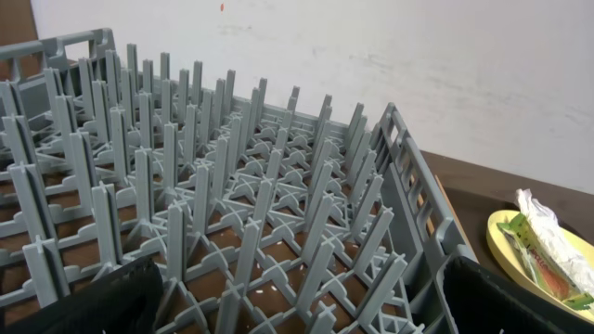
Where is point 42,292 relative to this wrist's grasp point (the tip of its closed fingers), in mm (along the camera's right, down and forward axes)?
(-155, 43, 86)

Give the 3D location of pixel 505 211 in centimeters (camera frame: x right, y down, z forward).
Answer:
(30.3, 6.4, 44.0)

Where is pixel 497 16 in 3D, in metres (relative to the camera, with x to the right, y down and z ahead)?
(0.328, -0.251, 0.496)

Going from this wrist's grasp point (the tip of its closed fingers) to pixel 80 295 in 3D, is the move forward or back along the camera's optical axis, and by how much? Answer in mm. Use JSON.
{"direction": "back", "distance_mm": 29}

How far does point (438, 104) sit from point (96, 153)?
0.563m

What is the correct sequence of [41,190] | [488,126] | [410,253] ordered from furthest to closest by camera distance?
[488,126] > [410,253] > [41,190]

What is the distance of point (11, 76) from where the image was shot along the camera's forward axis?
33.5cm

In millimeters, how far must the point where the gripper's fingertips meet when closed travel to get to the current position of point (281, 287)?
187

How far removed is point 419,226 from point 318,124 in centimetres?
26.9

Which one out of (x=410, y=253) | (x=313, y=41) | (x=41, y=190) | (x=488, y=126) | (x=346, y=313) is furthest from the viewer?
(x=488, y=126)

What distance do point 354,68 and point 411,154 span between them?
256 mm

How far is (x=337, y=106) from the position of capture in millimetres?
588

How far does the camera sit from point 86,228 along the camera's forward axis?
0.256 meters

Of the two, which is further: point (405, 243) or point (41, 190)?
point (405, 243)

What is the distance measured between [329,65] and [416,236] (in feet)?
1.203

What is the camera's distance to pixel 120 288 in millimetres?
75

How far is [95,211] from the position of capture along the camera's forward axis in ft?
0.699

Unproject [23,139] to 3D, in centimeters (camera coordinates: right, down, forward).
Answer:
(-23.7, -2.4, 25.7)

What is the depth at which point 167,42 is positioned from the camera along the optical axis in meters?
0.549

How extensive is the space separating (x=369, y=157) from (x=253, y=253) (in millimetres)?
204

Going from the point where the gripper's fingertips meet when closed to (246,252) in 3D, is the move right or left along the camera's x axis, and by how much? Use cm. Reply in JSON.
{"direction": "left", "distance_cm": 3.7}

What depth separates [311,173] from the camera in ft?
1.377

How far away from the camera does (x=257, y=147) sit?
0.441 metres

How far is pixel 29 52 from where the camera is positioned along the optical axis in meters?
0.347

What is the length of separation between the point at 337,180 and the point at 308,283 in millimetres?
200

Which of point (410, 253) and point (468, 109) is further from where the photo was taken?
point (468, 109)

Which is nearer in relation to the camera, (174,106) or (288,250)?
(288,250)
